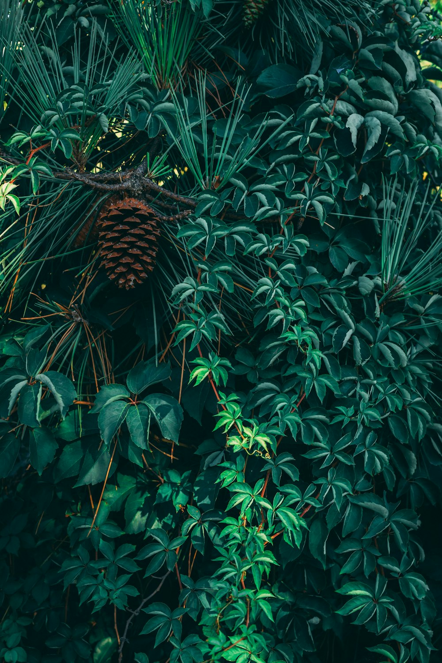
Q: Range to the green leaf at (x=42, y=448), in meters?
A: 0.867 meters
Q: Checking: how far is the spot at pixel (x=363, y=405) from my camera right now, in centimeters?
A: 91.1 centimeters
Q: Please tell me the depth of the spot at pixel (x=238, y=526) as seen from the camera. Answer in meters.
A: 0.852 meters
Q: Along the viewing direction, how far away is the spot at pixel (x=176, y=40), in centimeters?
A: 96.9 centimeters
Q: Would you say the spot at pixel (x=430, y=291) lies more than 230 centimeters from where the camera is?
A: no
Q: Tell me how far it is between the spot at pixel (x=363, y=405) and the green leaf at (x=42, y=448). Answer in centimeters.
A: 36.9 centimeters
